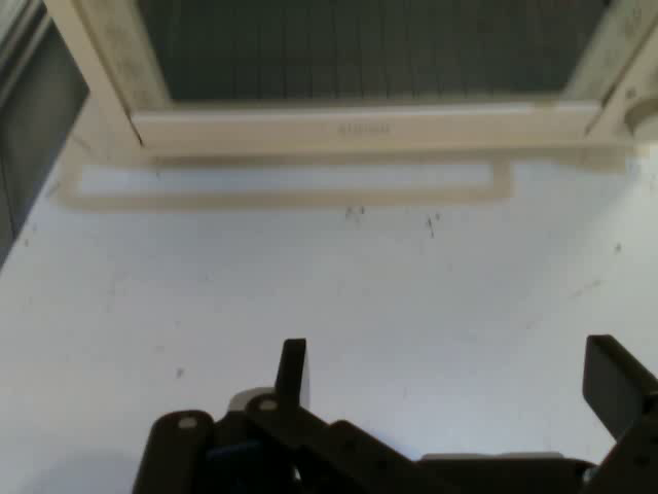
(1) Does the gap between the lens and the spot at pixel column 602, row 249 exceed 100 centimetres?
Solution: Nope.
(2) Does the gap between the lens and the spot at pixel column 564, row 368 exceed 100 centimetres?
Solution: Nope.
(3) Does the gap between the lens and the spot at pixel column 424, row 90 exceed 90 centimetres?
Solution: Nope.
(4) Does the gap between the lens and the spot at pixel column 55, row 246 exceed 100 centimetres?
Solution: Nope.
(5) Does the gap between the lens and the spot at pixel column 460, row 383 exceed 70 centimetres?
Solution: Nope.
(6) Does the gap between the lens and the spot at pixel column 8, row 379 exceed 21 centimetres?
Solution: Yep.
